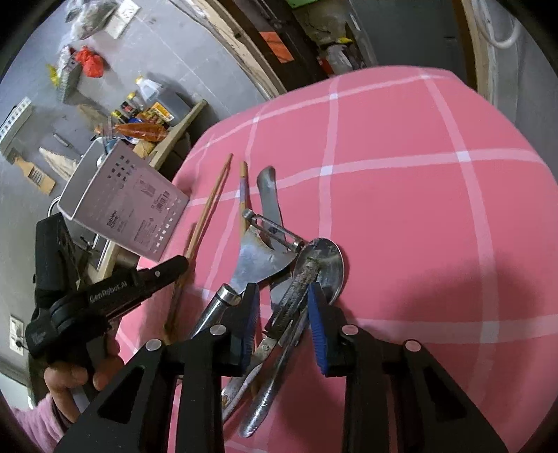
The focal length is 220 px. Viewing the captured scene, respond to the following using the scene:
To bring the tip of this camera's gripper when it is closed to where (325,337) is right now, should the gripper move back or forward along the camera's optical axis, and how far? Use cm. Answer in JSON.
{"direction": "back", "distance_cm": 5.4}

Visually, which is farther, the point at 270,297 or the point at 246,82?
the point at 246,82

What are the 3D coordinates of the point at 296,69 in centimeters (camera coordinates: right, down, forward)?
(10.6, -103.6, 105.6)

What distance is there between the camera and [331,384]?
9.0 centimetres

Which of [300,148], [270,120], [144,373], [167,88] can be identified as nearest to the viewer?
[144,373]

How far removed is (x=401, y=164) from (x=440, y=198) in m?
0.036

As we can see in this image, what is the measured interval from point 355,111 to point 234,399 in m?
0.242

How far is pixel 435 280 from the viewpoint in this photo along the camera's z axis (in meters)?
0.083

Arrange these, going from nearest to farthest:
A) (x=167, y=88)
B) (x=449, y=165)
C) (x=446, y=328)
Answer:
1. (x=446, y=328)
2. (x=449, y=165)
3. (x=167, y=88)

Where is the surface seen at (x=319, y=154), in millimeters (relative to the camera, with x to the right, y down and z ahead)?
(32, -66, 166)

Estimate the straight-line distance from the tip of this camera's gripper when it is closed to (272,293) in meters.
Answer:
0.012

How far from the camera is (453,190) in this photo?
9.3cm

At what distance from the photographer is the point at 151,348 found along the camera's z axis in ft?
0.201

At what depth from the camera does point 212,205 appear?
23.4 cm

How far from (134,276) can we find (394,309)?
161 mm

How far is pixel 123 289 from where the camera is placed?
0.365 feet

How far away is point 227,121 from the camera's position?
0.323m

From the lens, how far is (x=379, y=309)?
96mm

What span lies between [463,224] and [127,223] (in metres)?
0.307

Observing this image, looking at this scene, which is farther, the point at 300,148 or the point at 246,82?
the point at 246,82

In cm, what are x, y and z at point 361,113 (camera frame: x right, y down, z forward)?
(7.1, -10.6, 15.6)

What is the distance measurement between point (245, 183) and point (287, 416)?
19.7 cm

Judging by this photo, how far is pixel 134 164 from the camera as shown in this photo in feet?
0.672

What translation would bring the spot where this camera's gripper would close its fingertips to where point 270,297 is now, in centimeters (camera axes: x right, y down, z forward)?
(-0.8, 0.5, 1.1)

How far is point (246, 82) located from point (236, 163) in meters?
0.507

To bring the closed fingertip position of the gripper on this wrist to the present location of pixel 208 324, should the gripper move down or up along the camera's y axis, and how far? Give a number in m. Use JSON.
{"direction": "down", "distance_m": 0.026}

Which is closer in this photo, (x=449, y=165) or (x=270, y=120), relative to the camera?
(x=449, y=165)
